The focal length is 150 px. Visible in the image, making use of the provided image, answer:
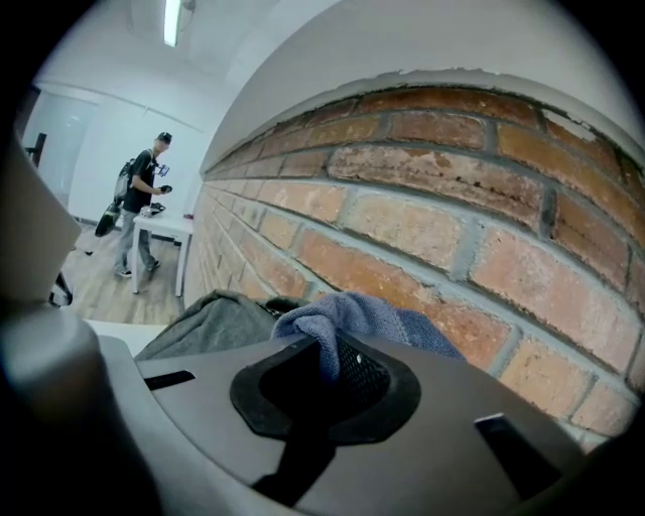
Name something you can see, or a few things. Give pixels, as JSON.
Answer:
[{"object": "cloth", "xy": [352, 316]}]

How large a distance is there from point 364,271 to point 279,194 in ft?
0.678

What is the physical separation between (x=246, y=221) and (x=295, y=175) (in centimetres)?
17.3

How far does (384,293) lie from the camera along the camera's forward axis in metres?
0.124

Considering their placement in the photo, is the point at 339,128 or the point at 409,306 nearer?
the point at 409,306

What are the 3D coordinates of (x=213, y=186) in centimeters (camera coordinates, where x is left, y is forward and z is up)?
(82.3, 87.8, 49.6)

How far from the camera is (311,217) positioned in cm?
19.1

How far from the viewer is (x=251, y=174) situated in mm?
373

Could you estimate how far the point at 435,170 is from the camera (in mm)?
108

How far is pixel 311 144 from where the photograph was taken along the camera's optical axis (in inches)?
8.70

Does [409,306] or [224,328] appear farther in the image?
[224,328]

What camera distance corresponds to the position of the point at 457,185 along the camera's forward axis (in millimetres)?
96

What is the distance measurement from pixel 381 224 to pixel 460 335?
11.1cm

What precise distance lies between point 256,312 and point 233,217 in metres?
0.376

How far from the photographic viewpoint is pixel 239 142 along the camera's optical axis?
1.589 feet

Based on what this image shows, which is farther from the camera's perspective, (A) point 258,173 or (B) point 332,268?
(A) point 258,173

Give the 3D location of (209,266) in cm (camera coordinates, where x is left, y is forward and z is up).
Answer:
(45.8, 49.6, -3.8)

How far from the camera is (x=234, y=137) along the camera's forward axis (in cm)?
41.7
